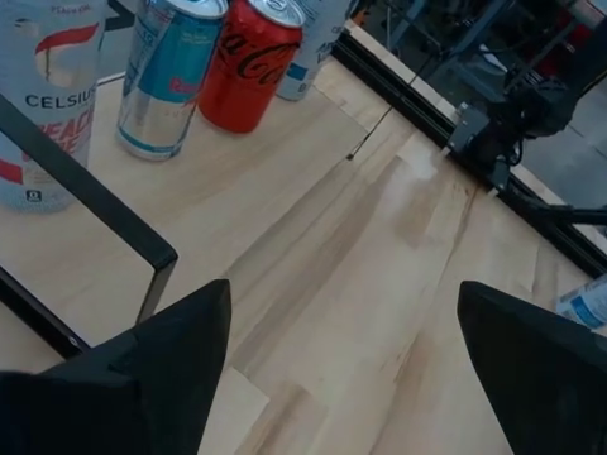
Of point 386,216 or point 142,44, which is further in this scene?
point 386,216

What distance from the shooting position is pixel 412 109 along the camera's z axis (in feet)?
2.303

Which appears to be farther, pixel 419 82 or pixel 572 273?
pixel 419 82

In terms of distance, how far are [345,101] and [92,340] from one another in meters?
0.511

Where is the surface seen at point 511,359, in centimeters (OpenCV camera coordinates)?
(4.3, 2.7, 8.2)

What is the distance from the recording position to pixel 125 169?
0.324 m

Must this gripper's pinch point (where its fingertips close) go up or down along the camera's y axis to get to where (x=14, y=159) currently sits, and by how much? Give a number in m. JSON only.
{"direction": "up", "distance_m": 0.058}

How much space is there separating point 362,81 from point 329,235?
0.373 meters

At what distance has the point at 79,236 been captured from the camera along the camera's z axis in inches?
10.92

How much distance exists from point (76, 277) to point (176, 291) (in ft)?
0.204

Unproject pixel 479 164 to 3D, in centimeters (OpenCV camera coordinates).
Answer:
(30.0, -10.6, 68.4)

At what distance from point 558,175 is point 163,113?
3507mm

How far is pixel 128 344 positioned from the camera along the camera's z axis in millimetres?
68

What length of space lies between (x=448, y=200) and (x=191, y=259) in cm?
43.6

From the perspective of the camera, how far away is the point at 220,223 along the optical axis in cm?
33.8

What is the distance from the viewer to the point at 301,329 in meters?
0.367

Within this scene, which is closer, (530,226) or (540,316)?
(540,316)

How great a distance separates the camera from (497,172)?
0.684 meters

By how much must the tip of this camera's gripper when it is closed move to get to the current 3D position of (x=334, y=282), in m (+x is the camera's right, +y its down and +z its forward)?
(0.018, 0.036, 0.308)

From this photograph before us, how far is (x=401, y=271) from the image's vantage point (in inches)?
18.65

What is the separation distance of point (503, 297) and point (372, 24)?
3418mm

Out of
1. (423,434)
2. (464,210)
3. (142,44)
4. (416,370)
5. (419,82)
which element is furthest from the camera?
(419,82)

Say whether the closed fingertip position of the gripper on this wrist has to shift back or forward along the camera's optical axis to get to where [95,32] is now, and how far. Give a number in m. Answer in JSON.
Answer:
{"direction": "forward", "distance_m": 0.088}

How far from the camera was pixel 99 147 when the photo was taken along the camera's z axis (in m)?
0.325

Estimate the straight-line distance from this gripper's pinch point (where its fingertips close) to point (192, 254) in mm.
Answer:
223

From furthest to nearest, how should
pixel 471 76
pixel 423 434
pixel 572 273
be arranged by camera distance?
1. pixel 471 76
2. pixel 572 273
3. pixel 423 434

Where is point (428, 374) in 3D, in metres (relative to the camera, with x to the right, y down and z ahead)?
(0.125, 0.148, 0.404)
